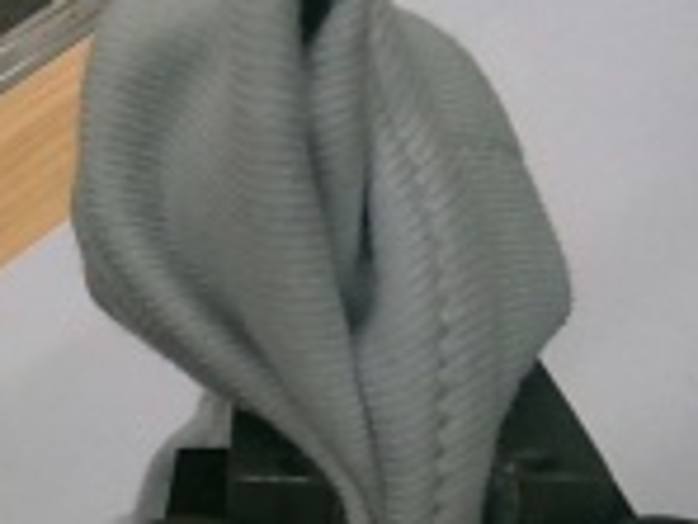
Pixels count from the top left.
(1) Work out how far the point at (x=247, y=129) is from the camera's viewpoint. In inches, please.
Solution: 3.2 inches
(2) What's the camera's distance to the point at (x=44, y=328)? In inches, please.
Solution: 15.5 inches
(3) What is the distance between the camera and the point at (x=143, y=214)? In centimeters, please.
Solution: 8.8 centimeters
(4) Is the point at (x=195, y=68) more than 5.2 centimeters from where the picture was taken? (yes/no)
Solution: Yes
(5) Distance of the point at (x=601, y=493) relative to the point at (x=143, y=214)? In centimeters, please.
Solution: 4.4 centimeters
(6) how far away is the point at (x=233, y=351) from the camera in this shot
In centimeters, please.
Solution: 8.7 centimeters
